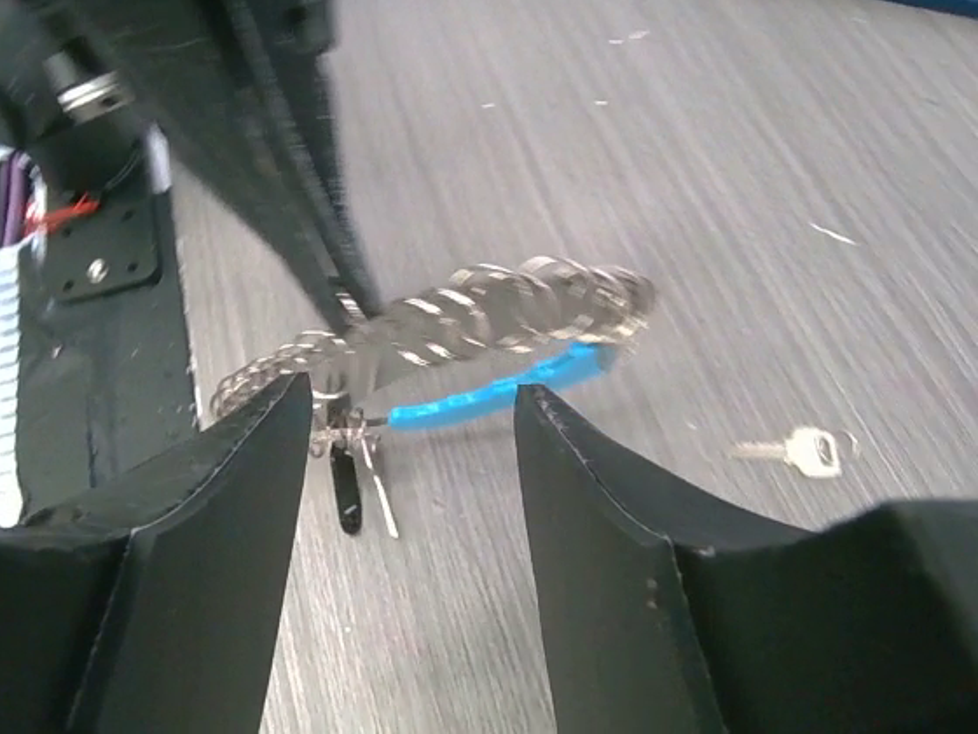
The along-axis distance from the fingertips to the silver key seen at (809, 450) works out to 3.2in.
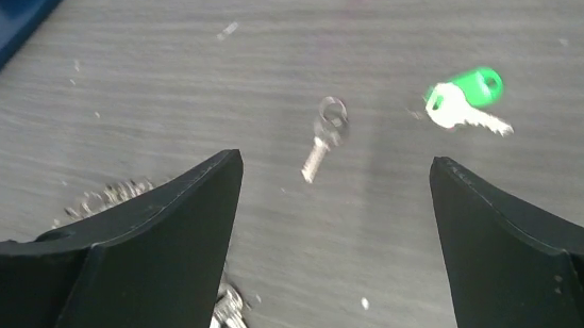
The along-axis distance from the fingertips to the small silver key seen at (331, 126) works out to 4.1in.
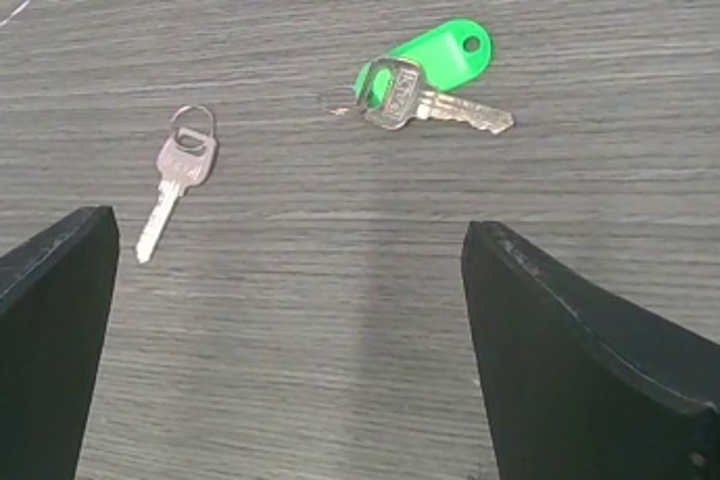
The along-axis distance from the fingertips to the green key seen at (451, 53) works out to 4.6in.
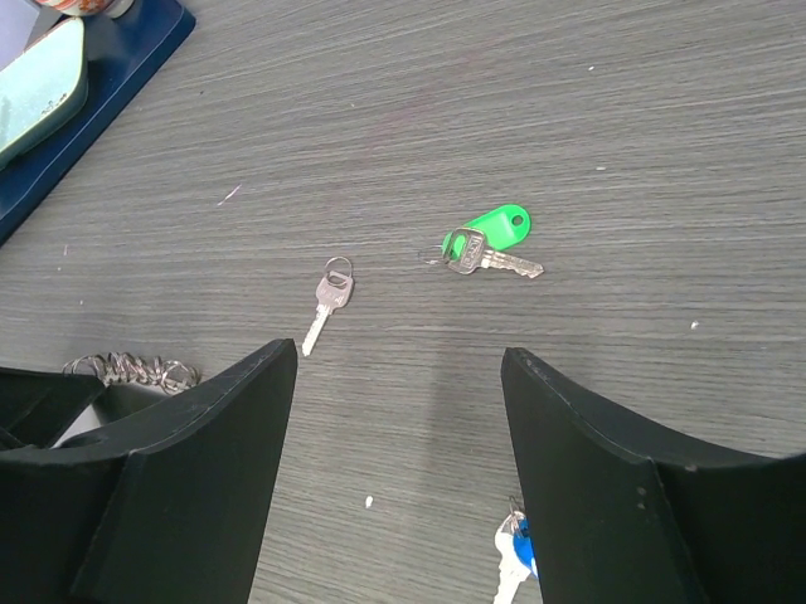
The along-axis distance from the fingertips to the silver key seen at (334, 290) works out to 4.4in.
